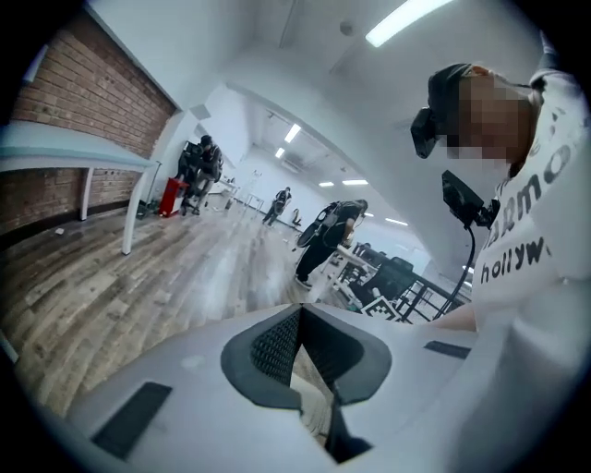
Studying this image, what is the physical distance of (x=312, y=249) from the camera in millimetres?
1970

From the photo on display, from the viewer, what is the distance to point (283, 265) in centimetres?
239.2

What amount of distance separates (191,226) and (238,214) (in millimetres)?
2411

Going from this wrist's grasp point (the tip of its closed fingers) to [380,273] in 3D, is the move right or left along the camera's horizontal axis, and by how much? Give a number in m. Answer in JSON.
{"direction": "right", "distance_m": 1.078}

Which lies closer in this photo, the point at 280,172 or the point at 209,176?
the point at 209,176

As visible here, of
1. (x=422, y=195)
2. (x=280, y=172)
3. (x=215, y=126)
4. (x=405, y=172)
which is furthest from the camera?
(x=280, y=172)

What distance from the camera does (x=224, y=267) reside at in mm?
1434

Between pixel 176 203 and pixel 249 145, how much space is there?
4040mm

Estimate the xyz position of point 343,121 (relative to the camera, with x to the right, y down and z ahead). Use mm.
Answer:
(704, -1831, 1805)

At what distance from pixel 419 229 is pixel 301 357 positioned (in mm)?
4177

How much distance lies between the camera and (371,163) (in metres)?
2.180

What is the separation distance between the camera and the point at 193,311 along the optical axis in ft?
2.479

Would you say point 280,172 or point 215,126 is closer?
point 215,126

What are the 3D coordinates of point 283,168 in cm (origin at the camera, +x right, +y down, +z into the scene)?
(-60.1, -258.0, 500.3)

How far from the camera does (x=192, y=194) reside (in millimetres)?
1971

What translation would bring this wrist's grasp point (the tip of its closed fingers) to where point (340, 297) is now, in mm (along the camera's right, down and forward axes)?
(737, 1042, 2233)

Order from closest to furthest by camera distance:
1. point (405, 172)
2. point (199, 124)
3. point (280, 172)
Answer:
point (199, 124)
point (405, 172)
point (280, 172)

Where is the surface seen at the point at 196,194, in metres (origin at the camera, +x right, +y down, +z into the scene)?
(-1.775, -0.724, 2.052)

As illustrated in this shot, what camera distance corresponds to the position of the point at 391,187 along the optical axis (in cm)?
247.2

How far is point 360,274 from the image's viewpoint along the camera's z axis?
5.168 ft

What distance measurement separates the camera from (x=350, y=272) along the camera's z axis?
278.6cm

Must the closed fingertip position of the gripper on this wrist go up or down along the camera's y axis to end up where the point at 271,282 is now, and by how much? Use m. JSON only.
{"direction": "down", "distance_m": 0.532}

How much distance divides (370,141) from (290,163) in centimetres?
339.4

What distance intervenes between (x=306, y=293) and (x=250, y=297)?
877 millimetres

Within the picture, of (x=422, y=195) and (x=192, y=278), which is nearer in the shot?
(x=192, y=278)

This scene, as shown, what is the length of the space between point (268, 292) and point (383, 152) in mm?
2995

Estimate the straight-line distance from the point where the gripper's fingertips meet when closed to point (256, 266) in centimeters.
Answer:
187.3
